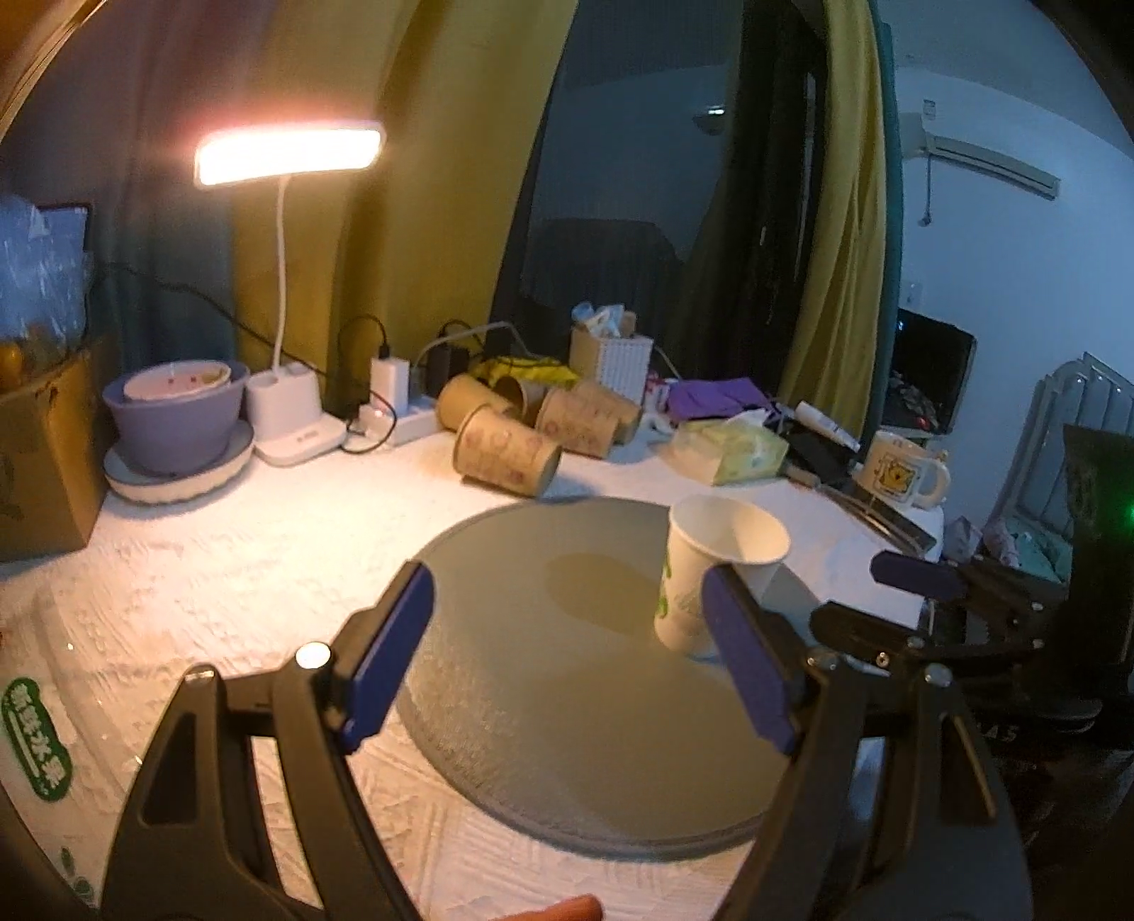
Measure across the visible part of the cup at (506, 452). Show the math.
True size ≈ 6.0 cm
Edges: (491, 484), (521, 424)
Size in pixels = √((521 - 491)² + (484 - 424)²) = 67 px
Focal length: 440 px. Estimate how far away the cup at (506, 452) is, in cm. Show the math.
Distance = focal length · true size / size in pixels = 440 · 6.0 / 67 = 39.4 cm
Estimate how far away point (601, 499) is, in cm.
40.9
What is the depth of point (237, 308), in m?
0.340
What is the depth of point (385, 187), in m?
0.386
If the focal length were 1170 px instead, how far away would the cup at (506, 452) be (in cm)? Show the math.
Distance = focal length · true size / size in pixels = 1170 · 6.0 / 67 = 104.8 cm
